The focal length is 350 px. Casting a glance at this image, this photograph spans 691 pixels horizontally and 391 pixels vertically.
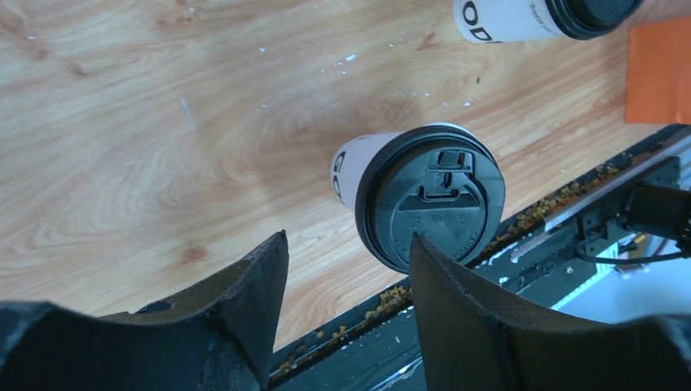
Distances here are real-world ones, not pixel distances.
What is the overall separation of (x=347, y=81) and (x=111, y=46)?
0.163 metres

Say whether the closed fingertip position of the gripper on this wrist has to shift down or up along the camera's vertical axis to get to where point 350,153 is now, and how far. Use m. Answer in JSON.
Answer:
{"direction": "up", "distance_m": 0.051}

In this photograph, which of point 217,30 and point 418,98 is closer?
point 217,30

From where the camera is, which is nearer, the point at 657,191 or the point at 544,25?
the point at 544,25

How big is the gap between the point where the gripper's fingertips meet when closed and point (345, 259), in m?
0.176

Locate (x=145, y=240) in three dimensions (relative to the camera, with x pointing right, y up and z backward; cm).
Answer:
(-15.0, -3.0, -25.4)

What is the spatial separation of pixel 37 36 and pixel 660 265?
30.15 inches

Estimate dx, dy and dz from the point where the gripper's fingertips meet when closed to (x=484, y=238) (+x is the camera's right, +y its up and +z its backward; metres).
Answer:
(0.084, -0.007, -0.070)

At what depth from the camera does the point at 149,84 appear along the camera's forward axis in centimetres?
23.4

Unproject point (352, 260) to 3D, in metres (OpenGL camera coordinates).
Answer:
(0.001, -0.056, -0.324)

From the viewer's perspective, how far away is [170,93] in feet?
0.789

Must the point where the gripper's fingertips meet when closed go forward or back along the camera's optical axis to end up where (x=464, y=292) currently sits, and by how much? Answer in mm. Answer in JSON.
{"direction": "back", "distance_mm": 62}

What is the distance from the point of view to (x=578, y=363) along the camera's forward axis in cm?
4.6

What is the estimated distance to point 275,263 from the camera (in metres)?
0.121

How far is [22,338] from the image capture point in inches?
1.26

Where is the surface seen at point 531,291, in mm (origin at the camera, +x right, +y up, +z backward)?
(220, -113, -427)

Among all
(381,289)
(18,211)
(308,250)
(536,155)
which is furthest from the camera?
(536,155)

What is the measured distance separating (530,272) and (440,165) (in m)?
0.311

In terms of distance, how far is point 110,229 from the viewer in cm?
24.3

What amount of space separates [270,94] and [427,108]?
0.142 metres

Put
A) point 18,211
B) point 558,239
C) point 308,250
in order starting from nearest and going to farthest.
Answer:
point 18,211 < point 308,250 < point 558,239

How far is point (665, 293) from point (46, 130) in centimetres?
80.2

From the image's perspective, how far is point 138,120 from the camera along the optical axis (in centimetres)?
23.6

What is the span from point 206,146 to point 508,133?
0.960ft

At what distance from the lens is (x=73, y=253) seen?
0.238 meters

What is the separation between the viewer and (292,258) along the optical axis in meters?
0.301

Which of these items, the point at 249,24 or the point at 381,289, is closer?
the point at 249,24
